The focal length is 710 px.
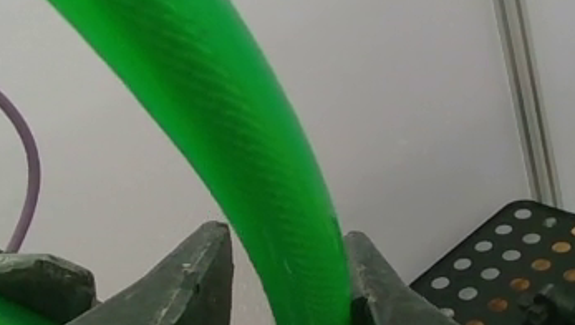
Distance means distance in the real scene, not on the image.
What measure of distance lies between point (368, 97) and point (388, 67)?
0.149 ft

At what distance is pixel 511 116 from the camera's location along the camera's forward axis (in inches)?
38.88

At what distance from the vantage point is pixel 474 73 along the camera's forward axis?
939 mm

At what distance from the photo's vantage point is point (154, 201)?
29.14 inches

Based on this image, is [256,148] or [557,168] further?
[557,168]

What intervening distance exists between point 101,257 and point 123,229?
3.5 cm

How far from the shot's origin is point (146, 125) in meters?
0.72

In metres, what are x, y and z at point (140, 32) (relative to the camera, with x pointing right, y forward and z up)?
(-0.014, 0.068, 0.012)

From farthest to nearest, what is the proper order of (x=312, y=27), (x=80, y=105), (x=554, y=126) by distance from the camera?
(x=554, y=126), (x=312, y=27), (x=80, y=105)

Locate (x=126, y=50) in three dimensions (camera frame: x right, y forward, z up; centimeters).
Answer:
(-1.6, 7.0, 1.1)

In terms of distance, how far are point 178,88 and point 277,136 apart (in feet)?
0.05

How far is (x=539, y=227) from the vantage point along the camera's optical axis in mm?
906

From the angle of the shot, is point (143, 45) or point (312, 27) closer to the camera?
point (143, 45)

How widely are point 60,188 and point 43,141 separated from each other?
0.156 feet

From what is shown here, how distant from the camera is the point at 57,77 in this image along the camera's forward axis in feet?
2.21

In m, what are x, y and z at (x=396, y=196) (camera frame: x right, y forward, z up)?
(0.140, 0.903, -0.043)

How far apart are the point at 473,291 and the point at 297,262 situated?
790mm

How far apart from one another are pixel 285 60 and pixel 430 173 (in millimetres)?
264

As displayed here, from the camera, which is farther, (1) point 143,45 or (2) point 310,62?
(2) point 310,62

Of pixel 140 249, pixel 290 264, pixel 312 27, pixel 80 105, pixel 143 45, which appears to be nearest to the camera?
pixel 143 45

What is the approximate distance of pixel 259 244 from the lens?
0.298 feet

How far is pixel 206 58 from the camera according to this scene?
72 millimetres

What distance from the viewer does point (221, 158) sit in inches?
3.15
